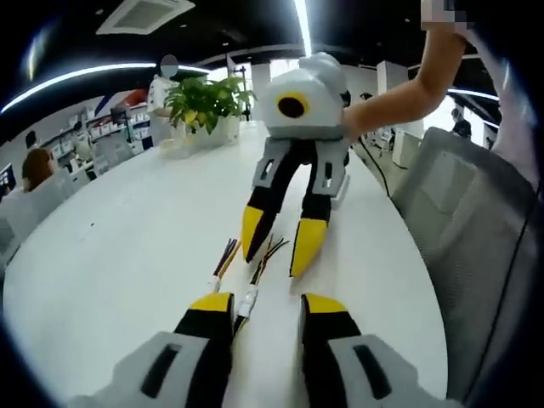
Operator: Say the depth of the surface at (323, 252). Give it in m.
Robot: 0.194
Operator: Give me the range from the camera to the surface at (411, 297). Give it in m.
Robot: 0.125
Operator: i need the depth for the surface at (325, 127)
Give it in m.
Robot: 0.142
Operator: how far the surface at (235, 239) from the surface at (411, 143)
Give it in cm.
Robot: 372.9
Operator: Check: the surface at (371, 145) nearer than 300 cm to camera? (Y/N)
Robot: N
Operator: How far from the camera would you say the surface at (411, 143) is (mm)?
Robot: 2441
